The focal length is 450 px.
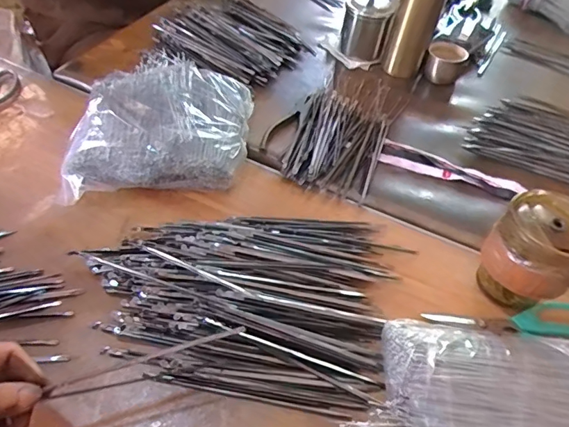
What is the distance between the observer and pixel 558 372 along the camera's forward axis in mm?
391

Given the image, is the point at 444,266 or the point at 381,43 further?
the point at 381,43

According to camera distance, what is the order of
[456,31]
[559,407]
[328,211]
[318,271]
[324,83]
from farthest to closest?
[456,31] > [324,83] > [328,211] > [318,271] > [559,407]

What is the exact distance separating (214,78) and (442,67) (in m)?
0.389

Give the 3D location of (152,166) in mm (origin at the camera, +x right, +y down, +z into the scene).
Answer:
(-157, -56, 527)

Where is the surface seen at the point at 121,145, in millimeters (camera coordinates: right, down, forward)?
(-197, -82, 534)

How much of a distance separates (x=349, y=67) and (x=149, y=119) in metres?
0.376

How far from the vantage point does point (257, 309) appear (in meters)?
0.442

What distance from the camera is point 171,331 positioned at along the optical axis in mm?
424

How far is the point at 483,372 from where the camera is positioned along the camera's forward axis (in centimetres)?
38.0

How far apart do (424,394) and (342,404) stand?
0.078 m

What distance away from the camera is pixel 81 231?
20.18 inches

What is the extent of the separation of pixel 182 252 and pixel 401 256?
25.0 cm

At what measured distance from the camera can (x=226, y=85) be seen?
0.628 metres

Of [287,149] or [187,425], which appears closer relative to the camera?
[187,425]

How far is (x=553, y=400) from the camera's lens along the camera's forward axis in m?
0.372

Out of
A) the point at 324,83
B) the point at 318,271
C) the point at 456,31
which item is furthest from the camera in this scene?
the point at 456,31

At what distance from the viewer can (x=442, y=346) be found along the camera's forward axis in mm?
388

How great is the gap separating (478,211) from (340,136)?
20.3 centimetres

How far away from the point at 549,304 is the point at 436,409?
0.220 meters

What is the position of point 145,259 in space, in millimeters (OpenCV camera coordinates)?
(-142, 46, 452)

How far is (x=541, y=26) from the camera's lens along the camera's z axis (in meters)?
0.981

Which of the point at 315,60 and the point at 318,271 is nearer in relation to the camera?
the point at 318,271
